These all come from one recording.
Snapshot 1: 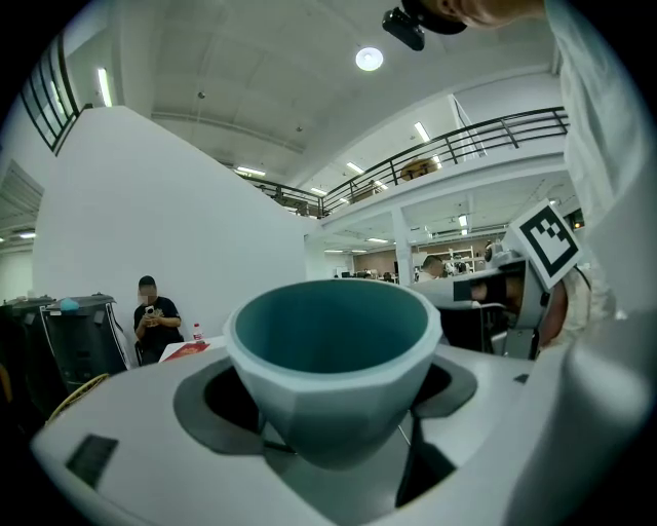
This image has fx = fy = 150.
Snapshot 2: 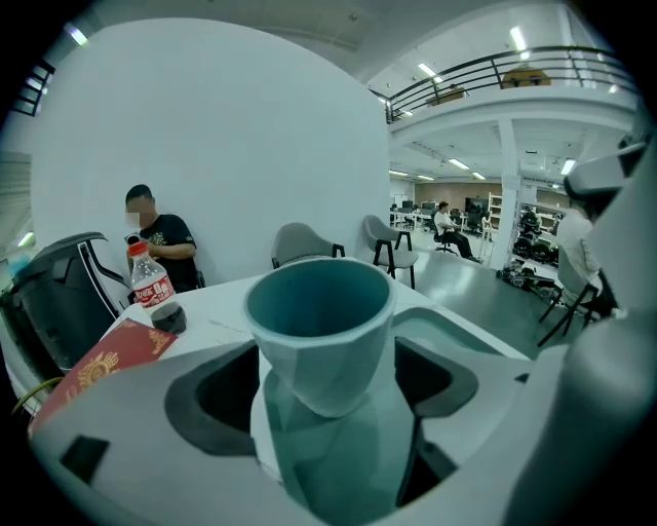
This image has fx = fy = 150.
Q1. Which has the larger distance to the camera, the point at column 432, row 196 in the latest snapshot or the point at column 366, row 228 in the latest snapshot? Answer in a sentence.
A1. Of the point at column 432, row 196 in the latest snapshot and the point at column 366, row 228 in the latest snapshot, the one with the larger depth is the point at column 432, row 196 in the latest snapshot.

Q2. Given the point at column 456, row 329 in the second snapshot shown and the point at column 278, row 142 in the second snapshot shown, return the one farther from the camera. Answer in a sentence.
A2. For the point at column 456, row 329 in the second snapshot shown versus the point at column 278, row 142 in the second snapshot shown, the deeper object is the point at column 278, row 142 in the second snapshot shown.

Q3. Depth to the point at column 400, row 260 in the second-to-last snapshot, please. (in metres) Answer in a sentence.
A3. The depth of the point at column 400, row 260 in the second-to-last snapshot is 3.03 m.

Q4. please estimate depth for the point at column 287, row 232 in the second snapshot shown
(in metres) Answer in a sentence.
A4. By my estimate, the point at column 287, row 232 in the second snapshot shown is 1.14 m from the camera.

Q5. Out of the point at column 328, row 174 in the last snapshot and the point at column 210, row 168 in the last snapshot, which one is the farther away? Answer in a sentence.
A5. Of the point at column 328, row 174 in the last snapshot and the point at column 210, row 168 in the last snapshot, the one farther from the camera is the point at column 328, row 174 in the last snapshot.

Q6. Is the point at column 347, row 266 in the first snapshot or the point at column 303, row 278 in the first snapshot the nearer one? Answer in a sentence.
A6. Looking at the point at column 347, row 266 in the first snapshot and the point at column 303, row 278 in the first snapshot, the camera sits closer to the point at column 303, row 278 in the first snapshot.

